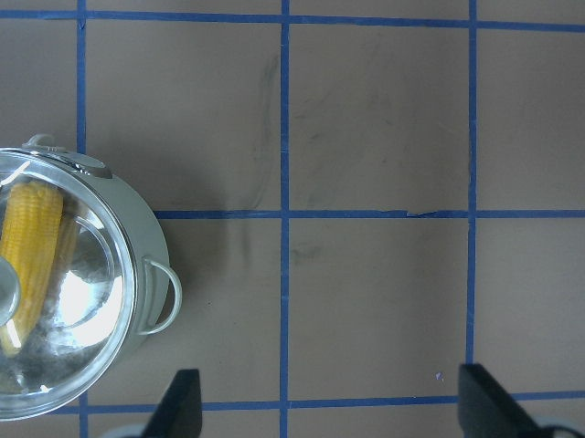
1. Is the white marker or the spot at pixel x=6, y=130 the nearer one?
No white marker in this image.
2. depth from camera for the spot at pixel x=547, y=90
0.538 metres.
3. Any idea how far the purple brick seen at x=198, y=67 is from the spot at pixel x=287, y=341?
Can't see any purple brick.
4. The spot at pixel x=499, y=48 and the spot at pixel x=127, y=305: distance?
0.526 metres.
